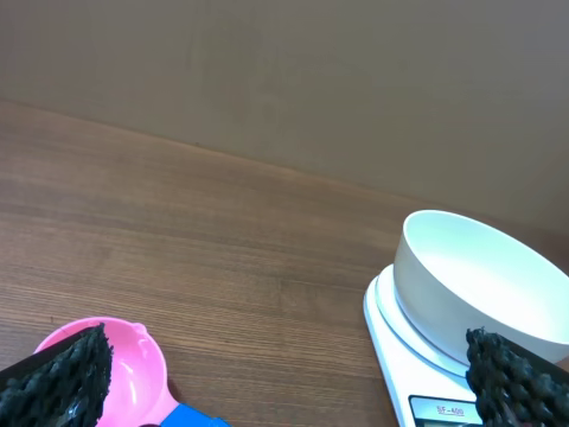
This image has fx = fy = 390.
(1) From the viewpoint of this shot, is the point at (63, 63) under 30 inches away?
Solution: Yep.
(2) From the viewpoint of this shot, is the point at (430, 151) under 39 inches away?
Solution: Yep.
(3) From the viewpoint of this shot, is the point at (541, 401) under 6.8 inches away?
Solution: Yep.
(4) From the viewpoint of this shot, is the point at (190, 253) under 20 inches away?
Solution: Yep.
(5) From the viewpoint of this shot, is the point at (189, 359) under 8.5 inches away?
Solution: Nope.
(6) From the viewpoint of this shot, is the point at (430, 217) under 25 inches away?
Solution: Yep.
